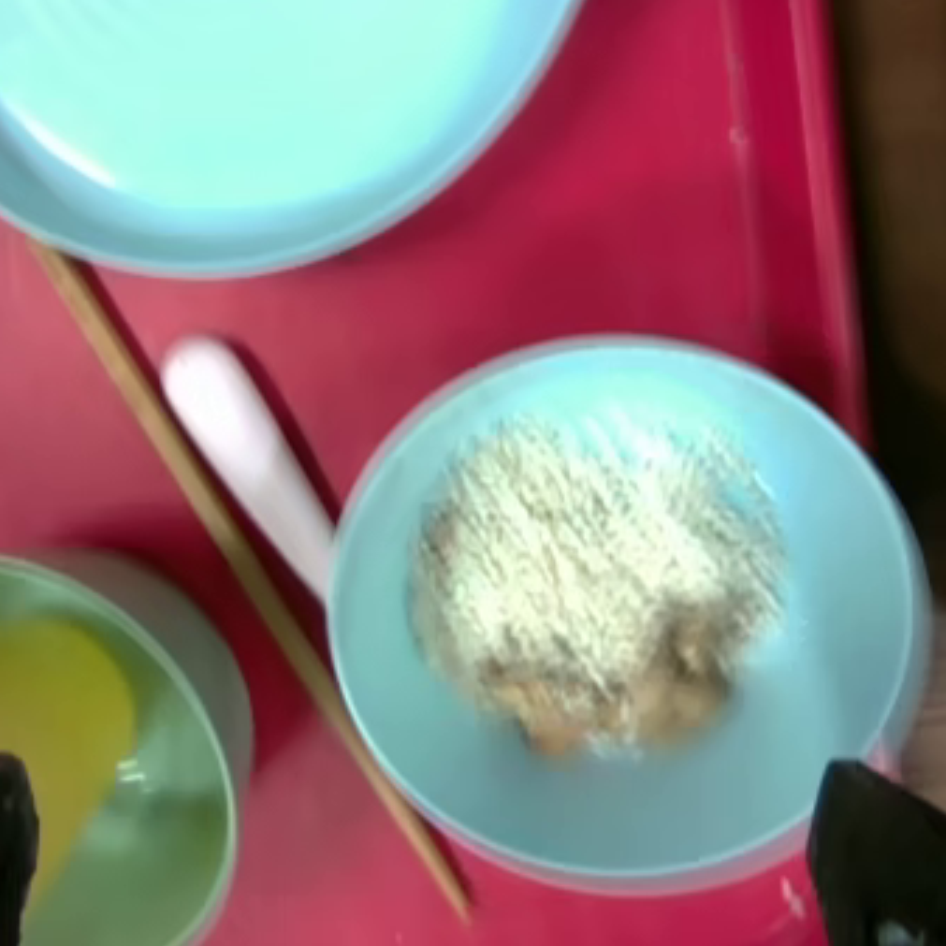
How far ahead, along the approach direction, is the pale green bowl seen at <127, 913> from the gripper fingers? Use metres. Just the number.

0.104

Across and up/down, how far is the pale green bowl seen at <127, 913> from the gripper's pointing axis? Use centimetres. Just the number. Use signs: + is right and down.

-8.1, 14.5

